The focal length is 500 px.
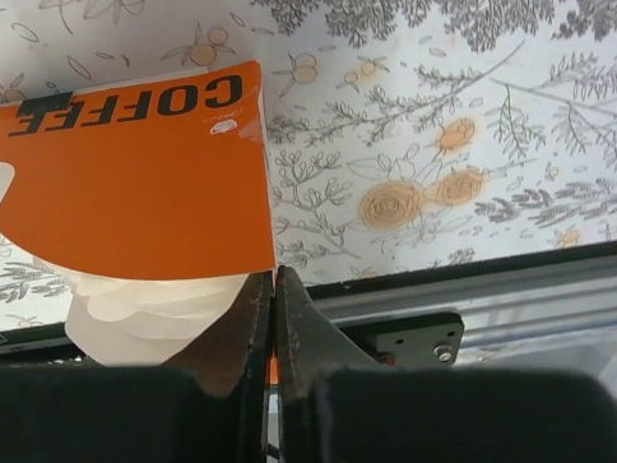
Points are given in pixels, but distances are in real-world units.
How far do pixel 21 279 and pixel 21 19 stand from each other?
0.170 metres

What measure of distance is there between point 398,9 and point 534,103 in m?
0.097

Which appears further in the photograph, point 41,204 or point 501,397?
point 41,204

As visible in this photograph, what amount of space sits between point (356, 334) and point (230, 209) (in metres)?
0.246

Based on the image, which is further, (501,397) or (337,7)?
(337,7)

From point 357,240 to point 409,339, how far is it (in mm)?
113

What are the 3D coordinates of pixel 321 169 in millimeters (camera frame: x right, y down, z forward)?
(7, -34, 275)

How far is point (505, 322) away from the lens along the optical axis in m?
0.411

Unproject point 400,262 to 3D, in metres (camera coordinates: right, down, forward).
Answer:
(0.062, 0.020, 0.341)

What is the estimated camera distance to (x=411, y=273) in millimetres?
354

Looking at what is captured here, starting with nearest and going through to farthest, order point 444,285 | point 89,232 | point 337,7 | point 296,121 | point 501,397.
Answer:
1. point 501,397
2. point 89,232
3. point 337,7
4. point 296,121
5. point 444,285

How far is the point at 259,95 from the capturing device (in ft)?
0.661

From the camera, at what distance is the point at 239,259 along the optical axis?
0.469 ft

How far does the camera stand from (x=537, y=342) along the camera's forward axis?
0.440m

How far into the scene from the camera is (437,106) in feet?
0.844

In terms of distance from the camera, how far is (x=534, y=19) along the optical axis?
0.232 meters

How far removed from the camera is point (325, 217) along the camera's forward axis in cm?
30.1

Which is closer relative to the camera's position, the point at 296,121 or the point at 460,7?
the point at 460,7

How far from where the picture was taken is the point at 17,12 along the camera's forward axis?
193 millimetres

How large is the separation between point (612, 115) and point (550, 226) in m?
0.084

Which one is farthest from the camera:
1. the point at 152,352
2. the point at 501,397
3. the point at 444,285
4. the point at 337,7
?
the point at 444,285

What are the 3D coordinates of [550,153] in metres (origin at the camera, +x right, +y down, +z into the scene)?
(0.138, -0.045, 0.291)

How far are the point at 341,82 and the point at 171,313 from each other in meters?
0.134
